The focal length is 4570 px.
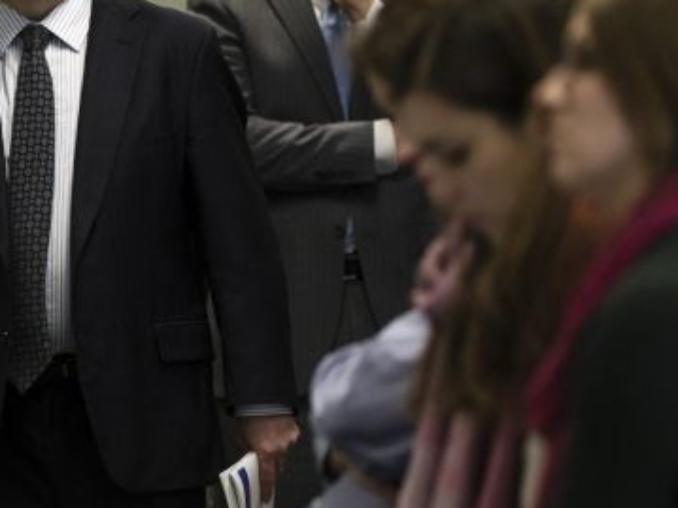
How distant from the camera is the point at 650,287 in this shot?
10.2 ft

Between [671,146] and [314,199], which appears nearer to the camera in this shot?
[671,146]

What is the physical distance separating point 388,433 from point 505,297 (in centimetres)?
79

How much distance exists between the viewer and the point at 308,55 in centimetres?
799

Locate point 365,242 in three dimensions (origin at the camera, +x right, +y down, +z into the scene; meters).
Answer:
(0.04, -0.02, 7.75)

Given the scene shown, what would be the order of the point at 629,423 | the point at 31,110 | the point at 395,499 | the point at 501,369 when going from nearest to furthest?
the point at 629,423, the point at 501,369, the point at 395,499, the point at 31,110

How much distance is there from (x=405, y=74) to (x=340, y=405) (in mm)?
662

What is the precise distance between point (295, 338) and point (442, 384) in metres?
3.98

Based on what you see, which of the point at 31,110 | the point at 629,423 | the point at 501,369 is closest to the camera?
the point at 629,423

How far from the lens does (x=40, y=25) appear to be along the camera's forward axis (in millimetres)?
7094

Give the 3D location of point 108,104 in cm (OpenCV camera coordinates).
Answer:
(-35, -23, 699)

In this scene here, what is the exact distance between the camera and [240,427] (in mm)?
7104

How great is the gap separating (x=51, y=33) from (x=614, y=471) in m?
4.05

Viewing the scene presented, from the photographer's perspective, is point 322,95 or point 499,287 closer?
point 499,287

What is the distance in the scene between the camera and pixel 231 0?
8.08m

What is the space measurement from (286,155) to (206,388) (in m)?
0.83

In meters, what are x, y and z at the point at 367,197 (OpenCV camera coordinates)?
(0.05, -0.10, 7.78)

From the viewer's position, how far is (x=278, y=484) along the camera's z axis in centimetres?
793

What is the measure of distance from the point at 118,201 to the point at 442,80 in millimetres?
3190

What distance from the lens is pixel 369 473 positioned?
445 centimetres

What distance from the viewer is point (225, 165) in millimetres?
7029

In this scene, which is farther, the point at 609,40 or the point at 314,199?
the point at 314,199

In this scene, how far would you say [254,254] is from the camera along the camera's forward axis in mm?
7011
